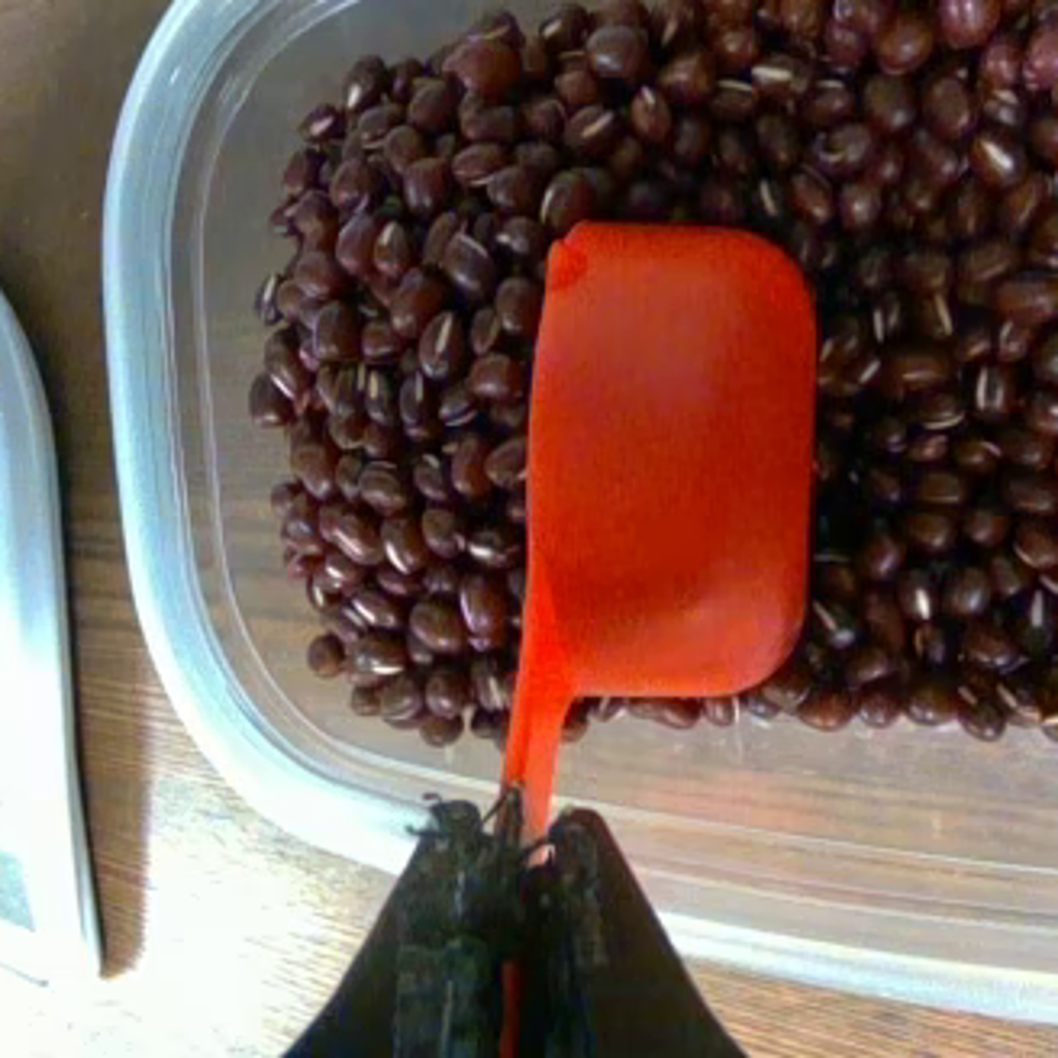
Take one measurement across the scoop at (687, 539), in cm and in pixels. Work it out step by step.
Real size ≈ 2.9 cm
Endpoints: (528, 528), (804, 548)
Size in pixels = sqrt((804 - 528)^2 + (548 - 528)^2) = 277 px
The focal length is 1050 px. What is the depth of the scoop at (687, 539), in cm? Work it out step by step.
Distance from the camera = focal length * real size / size in pixels = 1050 * 2.9 / 277 = 11.0 cm
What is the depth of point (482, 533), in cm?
13.7
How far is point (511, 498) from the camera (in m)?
0.135
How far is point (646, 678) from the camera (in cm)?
11.0
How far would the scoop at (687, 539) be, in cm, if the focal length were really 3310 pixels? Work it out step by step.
Distance from the camera = focal length * real size / size in pixels = 3310 * 2.9 / 277 = 34.7 cm
